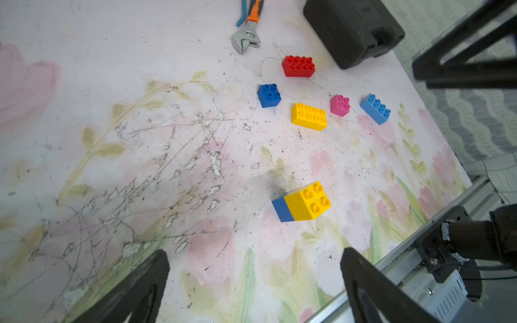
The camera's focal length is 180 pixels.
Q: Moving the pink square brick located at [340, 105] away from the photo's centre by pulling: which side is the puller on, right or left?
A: right
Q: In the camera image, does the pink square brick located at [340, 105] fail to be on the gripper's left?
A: yes
